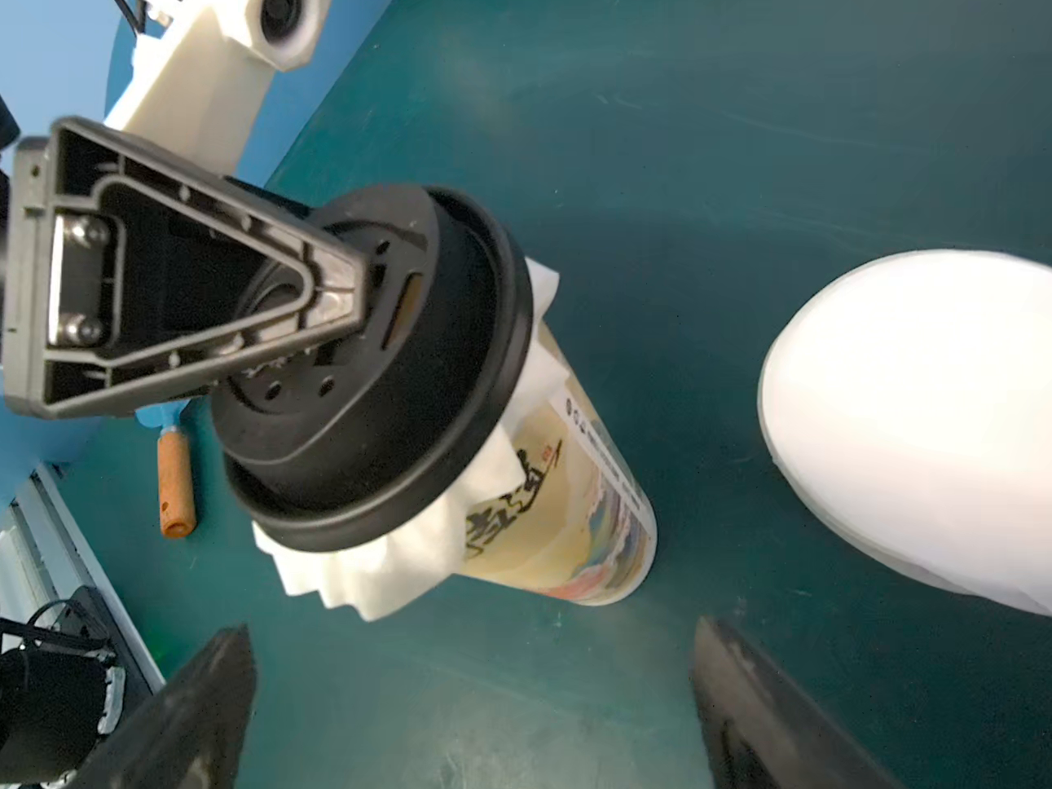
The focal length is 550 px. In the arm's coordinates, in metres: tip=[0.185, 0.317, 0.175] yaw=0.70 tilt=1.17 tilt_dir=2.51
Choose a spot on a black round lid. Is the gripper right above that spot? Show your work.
Black round lid: at (354, 429)
Spot straight below the gripper: (669, 748)
Offset right in the picture ~ -0.015 m
Offset up in the picture ~ 0.041 m
Picture right, in the arm's axes = (cos(yaw), sin(yaw)) = (cos(0.70), sin(0.70)) = (0.765, 0.644)
Picture up, in the arm's axes = (-sin(yaw), cos(yaw)) = (-0.644, 0.765)
Move = offset right * picture right + offset up * picture up = -0.015 * (0.765, 0.644) + 0.041 * (-0.644, 0.765) = (-0.038, 0.022) m
Target = tip + move = (0.185, 0.317) + (-0.038, 0.022) = (0.147, 0.339) m
Distance to move = sqrt((-0.038)**2 + 0.022**2) = 0.044 m
Lined up (within 0.02 m)? 0.044 >= 0.02, so no
